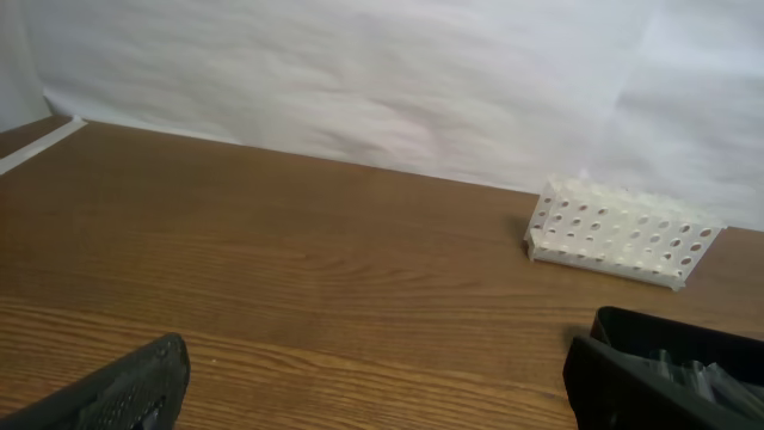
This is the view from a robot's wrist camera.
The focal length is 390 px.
**Set the gripper width for the white perforated rack @ (633, 234): how wide is it?
a) 18.6 cm b) 10.0 cm c) 2.9 cm d) 5.3 cm**
b

**What length does the white perforated rack @ (633, 234) have?
a) 41.4 cm b) 87.5 cm c) 19.6 cm**
c

